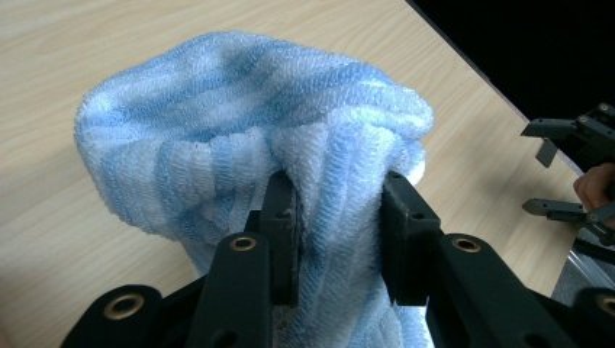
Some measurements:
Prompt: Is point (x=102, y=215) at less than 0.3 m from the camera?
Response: yep

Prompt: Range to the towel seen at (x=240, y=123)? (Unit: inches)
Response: 4.4

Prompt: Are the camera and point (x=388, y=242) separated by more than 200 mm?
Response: nope

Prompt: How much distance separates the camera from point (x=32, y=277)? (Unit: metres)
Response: 0.208

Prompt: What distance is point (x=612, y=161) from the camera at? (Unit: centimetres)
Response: 30.3

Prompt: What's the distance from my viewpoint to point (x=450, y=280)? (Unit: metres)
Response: 0.063

